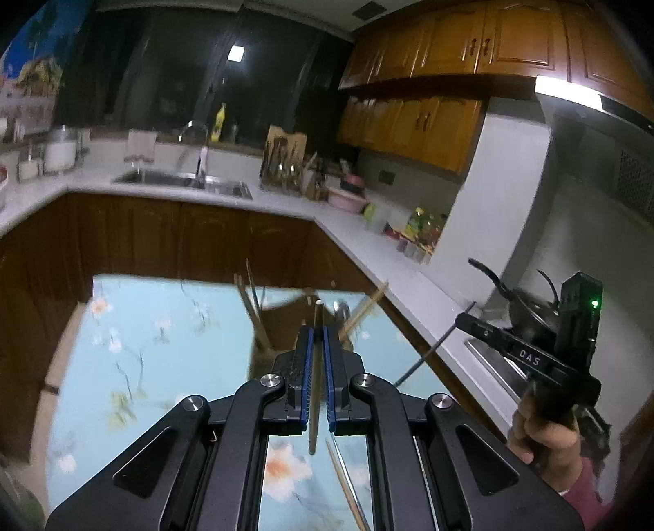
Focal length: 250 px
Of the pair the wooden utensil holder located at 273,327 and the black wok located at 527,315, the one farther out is the black wok.
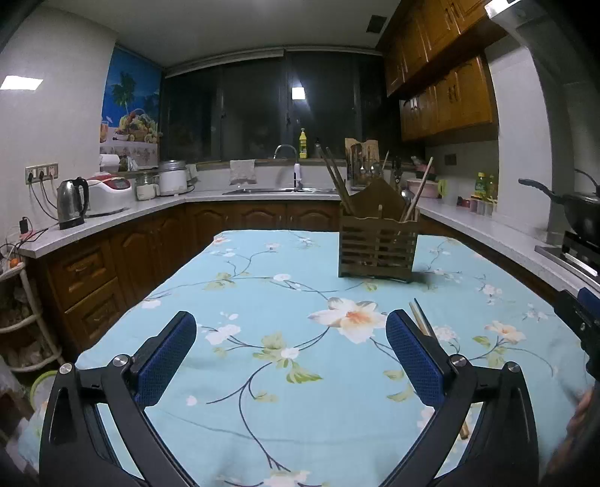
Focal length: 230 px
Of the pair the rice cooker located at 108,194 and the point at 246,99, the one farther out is the point at 246,99.
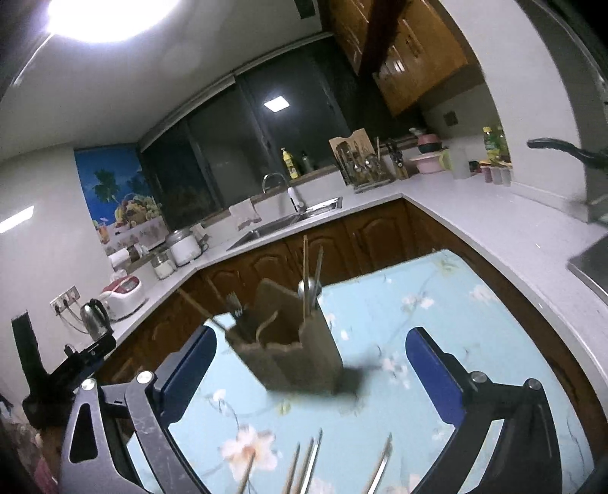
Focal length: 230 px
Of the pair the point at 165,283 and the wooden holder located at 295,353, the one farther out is the point at 165,283.
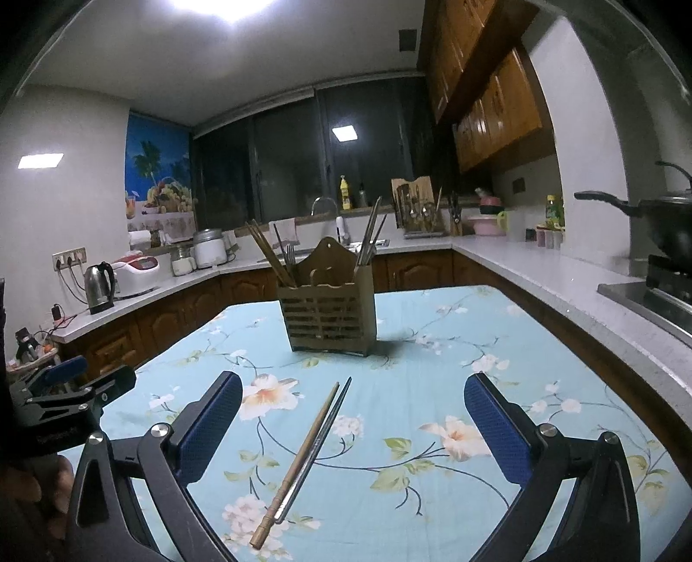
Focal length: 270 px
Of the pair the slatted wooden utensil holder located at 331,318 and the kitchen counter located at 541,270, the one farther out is the kitchen counter.
